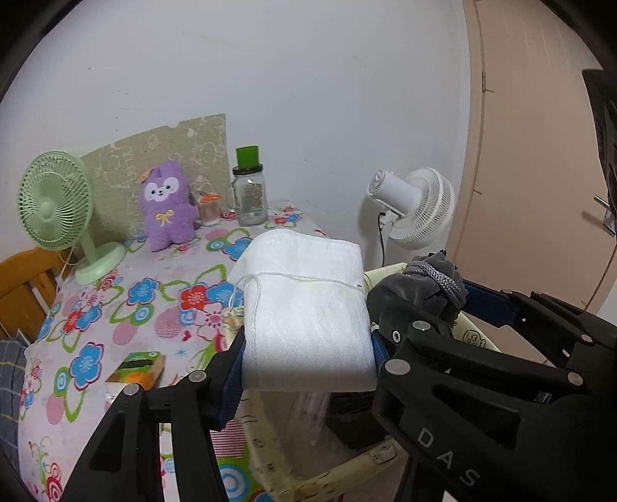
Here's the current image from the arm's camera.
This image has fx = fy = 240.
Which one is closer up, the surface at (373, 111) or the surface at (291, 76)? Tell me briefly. The surface at (291, 76), it seems.
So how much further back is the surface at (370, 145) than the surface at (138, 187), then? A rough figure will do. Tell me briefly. Around 23 cm, I think.
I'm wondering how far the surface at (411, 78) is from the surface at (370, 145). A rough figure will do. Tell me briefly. 35 cm
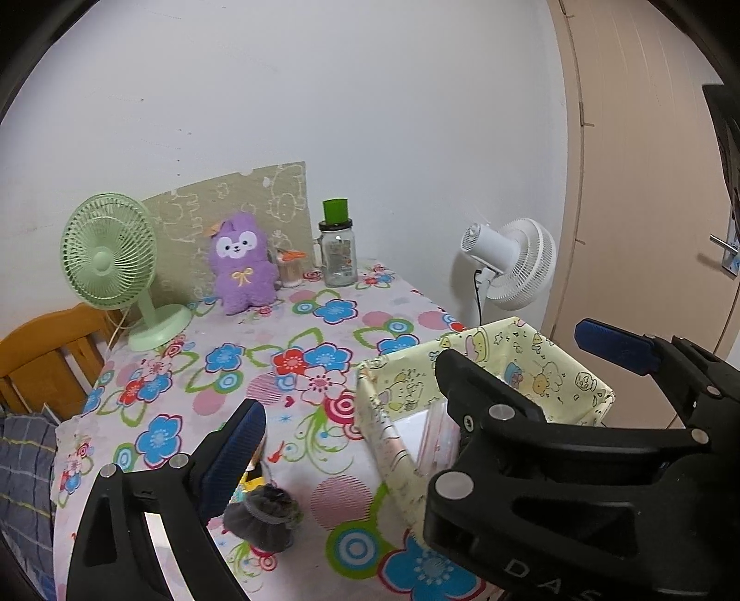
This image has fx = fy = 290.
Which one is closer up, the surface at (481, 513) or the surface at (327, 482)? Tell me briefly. The surface at (481, 513), it seems.
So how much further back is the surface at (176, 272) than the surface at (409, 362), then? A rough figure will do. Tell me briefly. Around 31 cm, I think.
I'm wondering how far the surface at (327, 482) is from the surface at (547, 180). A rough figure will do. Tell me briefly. 123 cm
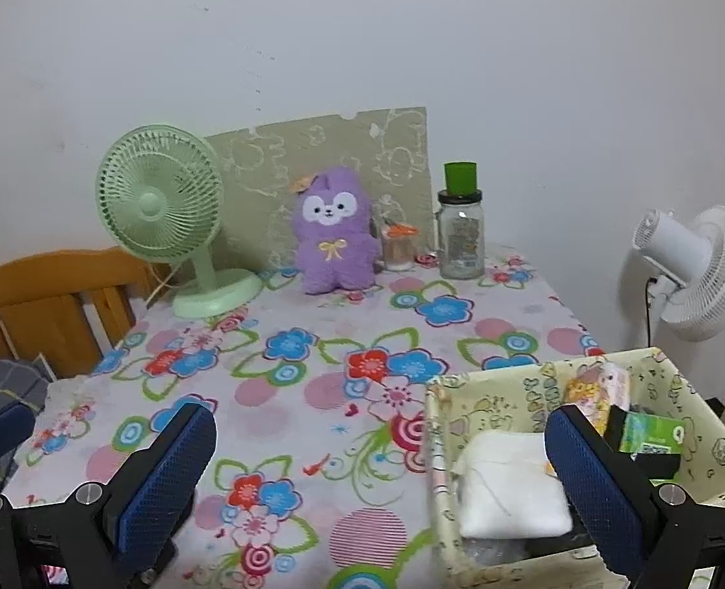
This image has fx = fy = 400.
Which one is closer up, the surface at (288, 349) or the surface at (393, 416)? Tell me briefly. The surface at (393, 416), it seems.
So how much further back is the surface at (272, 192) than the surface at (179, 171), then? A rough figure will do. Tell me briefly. Around 23 cm, I think.
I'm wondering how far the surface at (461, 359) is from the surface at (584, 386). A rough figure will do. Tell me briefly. 22 cm
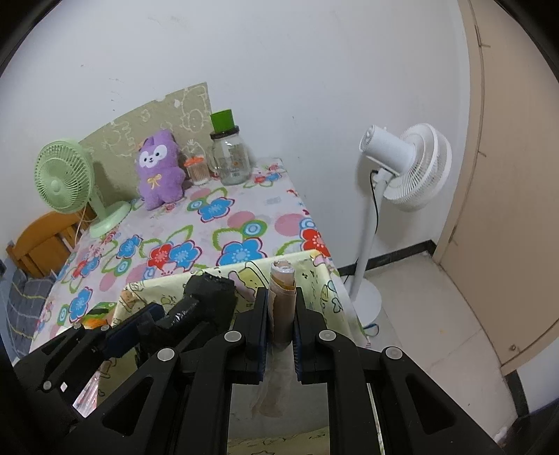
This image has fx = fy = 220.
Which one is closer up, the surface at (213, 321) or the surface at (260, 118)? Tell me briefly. The surface at (213, 321), it seems.
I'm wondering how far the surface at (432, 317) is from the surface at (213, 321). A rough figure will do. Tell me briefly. 116 cm
